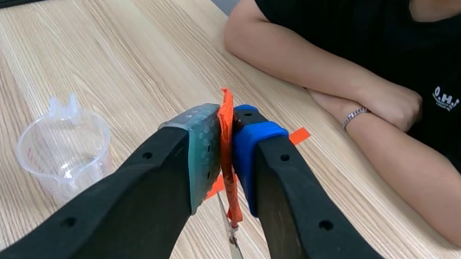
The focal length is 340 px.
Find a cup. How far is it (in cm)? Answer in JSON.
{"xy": [64, 147], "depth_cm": 43.3}
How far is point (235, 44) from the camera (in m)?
0.60
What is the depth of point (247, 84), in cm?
60.2
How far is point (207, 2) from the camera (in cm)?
73.7
